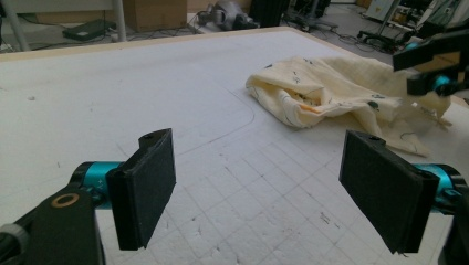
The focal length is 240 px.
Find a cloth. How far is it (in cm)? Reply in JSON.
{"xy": [306, 89], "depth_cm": 27.6}
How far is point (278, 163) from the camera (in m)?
0.211
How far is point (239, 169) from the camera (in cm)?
19.9
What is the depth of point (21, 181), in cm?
16.0
